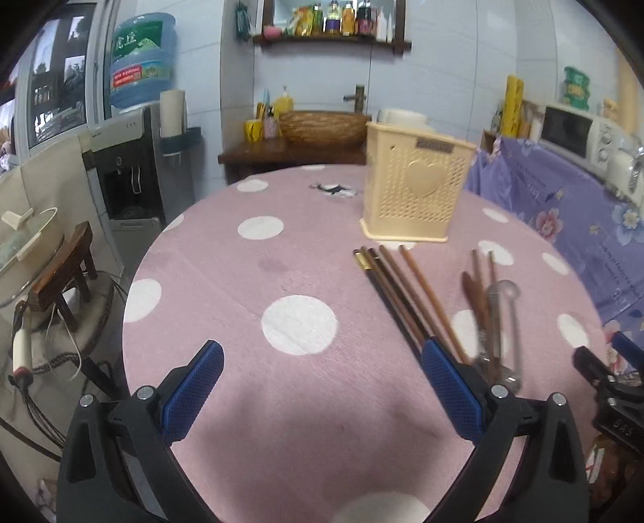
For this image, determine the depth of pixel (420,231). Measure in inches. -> Pixel (420,231) sits about 13 in away.
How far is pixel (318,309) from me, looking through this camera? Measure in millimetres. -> About 232 mm from the camera.
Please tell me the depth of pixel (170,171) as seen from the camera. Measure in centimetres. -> Depth: 74 cm.
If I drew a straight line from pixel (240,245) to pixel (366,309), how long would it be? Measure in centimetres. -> The distance is about 19 cm.
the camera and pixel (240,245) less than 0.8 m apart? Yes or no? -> yes
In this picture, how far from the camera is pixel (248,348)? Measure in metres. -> 0.19 m, roughly.
